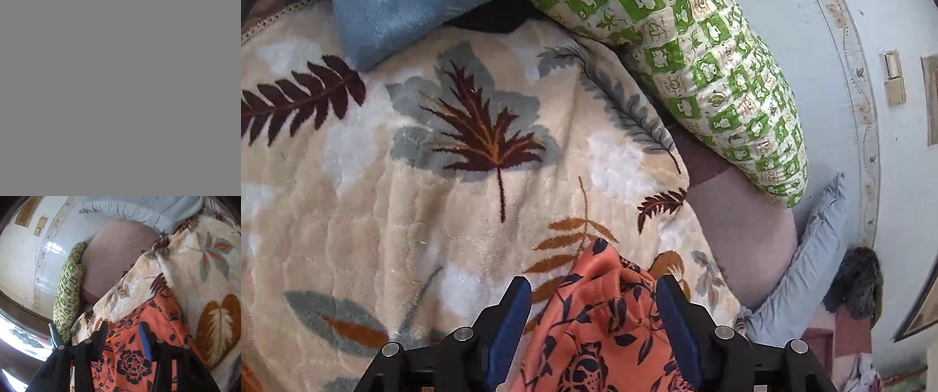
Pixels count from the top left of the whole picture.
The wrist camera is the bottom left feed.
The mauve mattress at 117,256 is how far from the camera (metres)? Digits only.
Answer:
0.360
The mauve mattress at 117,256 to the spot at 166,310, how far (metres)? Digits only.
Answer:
0.304
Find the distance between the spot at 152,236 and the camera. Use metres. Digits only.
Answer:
0.291
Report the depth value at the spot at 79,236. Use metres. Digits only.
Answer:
0.487
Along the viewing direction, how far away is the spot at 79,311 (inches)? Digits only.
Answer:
20.1
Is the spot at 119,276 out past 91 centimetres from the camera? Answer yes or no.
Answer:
No
